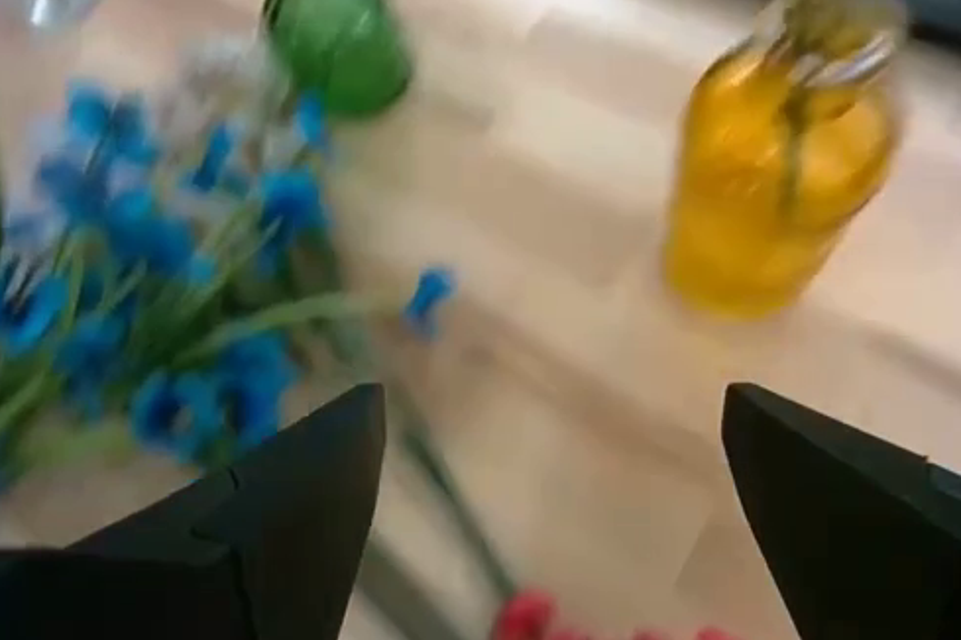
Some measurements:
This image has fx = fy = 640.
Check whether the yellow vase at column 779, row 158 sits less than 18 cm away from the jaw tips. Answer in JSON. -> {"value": true}
